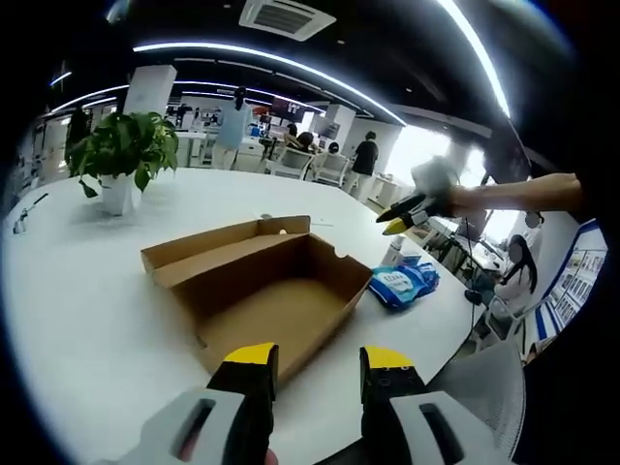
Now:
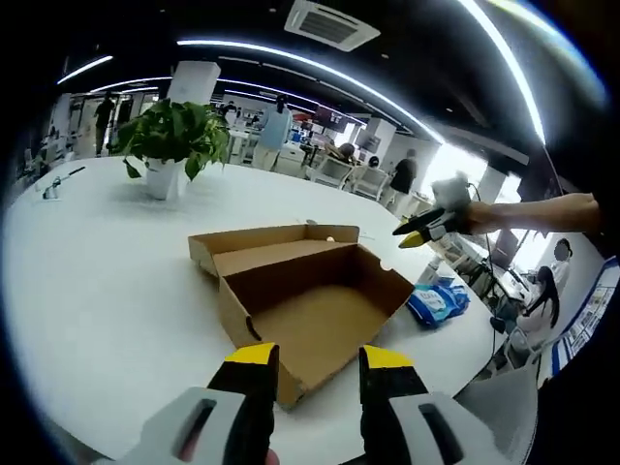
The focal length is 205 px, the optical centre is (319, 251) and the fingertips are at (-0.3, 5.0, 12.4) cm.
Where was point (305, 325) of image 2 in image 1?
[261, 325]
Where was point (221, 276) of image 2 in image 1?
[165, 287]
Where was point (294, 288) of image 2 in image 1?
[250, 287]
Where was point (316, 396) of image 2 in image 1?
[282, 394]
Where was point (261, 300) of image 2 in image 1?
[213, 305]
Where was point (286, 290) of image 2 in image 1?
[238, 290]
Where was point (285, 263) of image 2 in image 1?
[232, 264]
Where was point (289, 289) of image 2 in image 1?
[241, 289]
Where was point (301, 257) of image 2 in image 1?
[249, 255]
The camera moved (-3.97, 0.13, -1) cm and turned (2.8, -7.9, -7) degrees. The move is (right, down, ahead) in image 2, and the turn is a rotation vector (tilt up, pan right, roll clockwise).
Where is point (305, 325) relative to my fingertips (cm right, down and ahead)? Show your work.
Match in image 1: (261, 325)
Lens distortion: too large to triangulate
Depth ≈ 30.7 cm
Right of the camera ≈ -2.2 cm
Down from the camera ≈ 11.6 cm
From the fingertips = (right, down, depth) − fingertips = (-2.2, 11.6, 30.7) − (-0.3, 5.0, 12.4) = (-1.9, 6.6, 18.3) cm
Would closing now pinch that exact spot? no
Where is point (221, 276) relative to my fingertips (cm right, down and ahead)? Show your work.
Match in image 1: (165, 287)
Lens distortion: too large to triangulate
Depth ≈ 22.0 cm
Right of the camera ≈ -11.6 cm
Down from the camera ≈ 2.9 cm
From the fingertips = (right, down, depth) − fingertips = (-11.6, 2.9, 22.0) − (-0.3, 5.0, 12.4) = (-11.3, -2.1, 9.6) cm
Would closing now pinch that exact spot? no
